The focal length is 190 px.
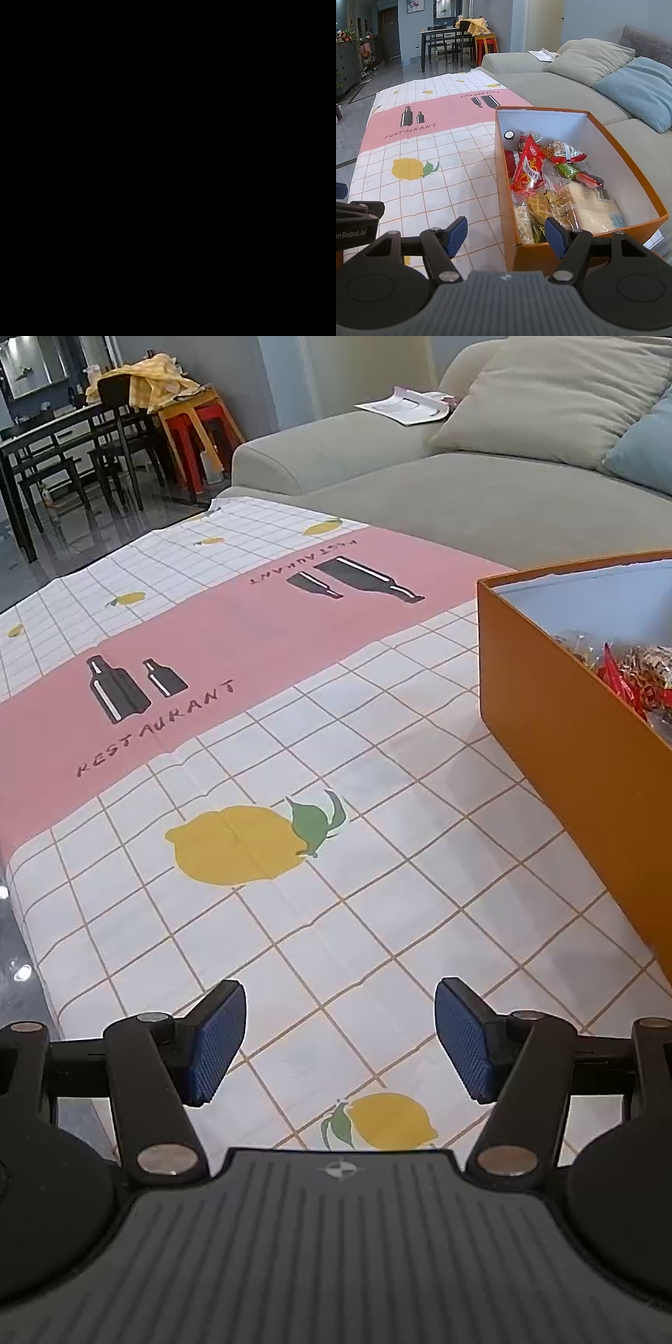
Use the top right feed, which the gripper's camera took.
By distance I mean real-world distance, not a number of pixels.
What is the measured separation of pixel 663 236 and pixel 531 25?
2.897 m

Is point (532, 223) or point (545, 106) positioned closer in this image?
point (532, 223)

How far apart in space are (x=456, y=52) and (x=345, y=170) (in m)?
3.289

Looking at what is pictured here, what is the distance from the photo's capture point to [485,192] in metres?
0.357

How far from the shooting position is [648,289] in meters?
0.039

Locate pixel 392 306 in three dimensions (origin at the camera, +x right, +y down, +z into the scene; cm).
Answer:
(-3.1, 3.8, 3.7)

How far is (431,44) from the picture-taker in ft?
10.684

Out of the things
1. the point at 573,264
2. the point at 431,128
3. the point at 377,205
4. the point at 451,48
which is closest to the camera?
the point at 573,264

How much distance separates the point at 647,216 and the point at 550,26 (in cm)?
305.2

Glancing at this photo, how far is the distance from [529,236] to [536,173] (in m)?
0.157

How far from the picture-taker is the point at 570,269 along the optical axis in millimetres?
59

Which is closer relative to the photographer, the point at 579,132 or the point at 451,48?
the point at 579,132

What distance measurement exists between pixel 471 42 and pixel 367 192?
3.281 meters

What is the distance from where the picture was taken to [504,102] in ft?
2.234

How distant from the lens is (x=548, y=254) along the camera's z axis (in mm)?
172

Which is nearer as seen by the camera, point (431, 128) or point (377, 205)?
point (377, 205)

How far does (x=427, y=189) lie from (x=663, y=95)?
36.64 inches

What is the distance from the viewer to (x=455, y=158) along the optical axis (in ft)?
1.406

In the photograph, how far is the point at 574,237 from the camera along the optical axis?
9.1 centimetres

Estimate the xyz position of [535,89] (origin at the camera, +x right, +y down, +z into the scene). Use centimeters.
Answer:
(13.9, -35.4, 81.8)

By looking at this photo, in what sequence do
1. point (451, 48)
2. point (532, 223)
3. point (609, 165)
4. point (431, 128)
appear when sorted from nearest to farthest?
point (532, 223), point (609, 165), point (431, 128), point (451, 48)

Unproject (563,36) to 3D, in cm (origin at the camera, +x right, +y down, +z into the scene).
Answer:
(58.3, -132.6, 155.0)

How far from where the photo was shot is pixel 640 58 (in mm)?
733
